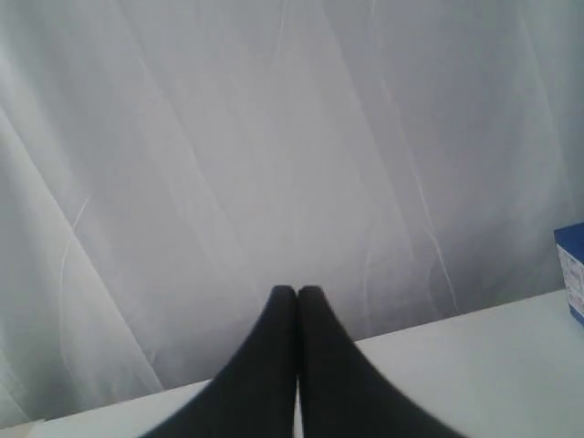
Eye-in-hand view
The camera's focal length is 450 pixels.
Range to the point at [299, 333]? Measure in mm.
92 millimeters
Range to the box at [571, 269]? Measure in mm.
507 millimeters
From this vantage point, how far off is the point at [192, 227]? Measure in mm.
656 millimeters
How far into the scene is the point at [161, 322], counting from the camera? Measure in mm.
718 millimeters
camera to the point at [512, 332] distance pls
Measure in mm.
614 millimeters
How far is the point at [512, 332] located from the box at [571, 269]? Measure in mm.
148 millimeters
